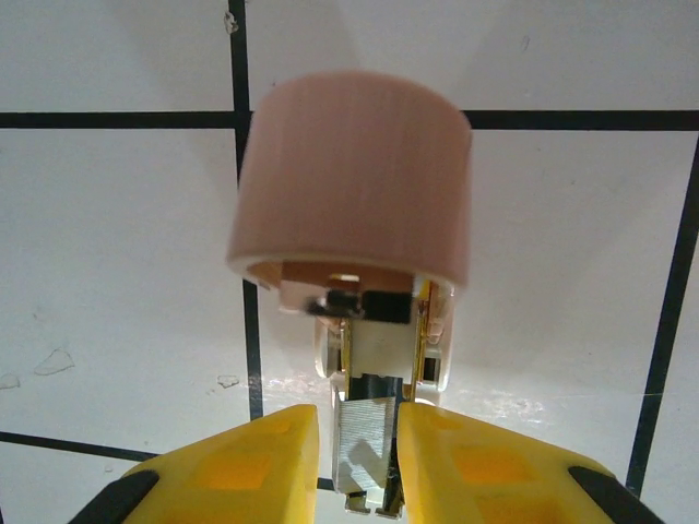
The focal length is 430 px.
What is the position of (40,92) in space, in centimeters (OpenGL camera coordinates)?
(-7.9, 4.5, -10.9)

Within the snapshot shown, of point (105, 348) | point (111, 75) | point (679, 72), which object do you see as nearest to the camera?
point (679, 72)

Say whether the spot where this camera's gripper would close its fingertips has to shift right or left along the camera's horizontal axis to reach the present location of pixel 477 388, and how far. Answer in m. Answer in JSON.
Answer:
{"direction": "right", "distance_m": 0.030}

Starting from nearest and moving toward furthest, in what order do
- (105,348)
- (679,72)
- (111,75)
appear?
(679,72) < (111,75) < (105,348)

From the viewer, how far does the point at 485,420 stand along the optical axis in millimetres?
110

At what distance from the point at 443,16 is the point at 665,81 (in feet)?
0.151

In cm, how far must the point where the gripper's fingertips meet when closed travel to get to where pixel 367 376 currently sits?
1.1

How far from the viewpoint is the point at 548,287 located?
0.099m

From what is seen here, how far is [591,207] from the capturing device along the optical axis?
93 millimetres

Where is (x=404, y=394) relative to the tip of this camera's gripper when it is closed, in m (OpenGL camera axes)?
(0.010, 0.007, -0.001)

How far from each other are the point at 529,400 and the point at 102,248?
12.0 cm

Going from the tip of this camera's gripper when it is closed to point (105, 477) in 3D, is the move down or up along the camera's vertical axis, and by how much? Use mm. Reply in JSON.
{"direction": "down", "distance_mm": 34}

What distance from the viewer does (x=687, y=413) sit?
0.101m

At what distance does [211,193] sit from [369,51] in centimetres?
5.0

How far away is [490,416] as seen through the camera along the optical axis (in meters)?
0.110

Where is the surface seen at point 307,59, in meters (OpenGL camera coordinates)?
(-0.009, 0.046, -0.096)

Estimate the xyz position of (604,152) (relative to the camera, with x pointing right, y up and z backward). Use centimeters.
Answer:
(5.4, 2.4, -9.0)

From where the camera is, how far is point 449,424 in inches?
3.06

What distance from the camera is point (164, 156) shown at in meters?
0.108

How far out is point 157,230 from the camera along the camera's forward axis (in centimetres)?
11.3

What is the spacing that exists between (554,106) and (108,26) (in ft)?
0.341

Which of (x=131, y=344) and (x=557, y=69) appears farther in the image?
(x=131, y=344)

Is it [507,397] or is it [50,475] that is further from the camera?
[50,475]

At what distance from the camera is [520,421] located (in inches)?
4.28

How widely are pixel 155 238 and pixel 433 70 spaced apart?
81mm

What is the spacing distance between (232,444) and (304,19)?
8.8 cm

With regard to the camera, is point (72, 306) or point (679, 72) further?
point (72, 306)
